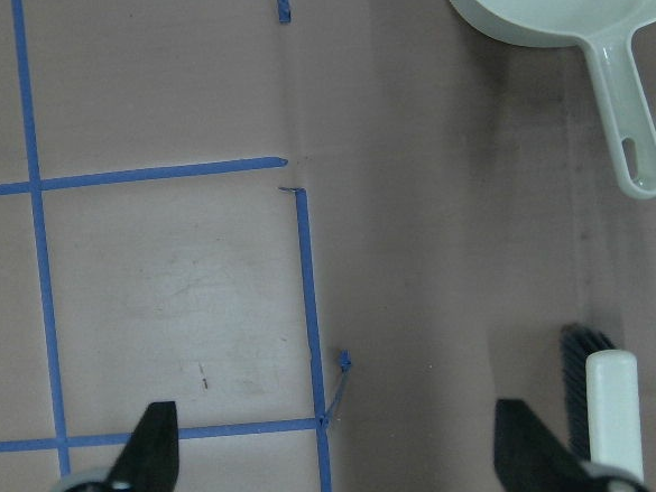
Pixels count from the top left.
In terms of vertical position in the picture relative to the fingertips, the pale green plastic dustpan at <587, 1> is further up.
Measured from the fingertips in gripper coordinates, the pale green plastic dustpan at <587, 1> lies 23.3 cm to the right, 21.7 cm up and 31.6 cm forward.
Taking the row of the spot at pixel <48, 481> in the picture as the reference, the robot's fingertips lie above it.
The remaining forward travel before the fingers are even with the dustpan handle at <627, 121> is 23.2 cm.
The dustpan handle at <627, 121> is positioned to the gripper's right.
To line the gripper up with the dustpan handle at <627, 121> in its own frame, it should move 22.4 cm to the right and 10.8 cm up.
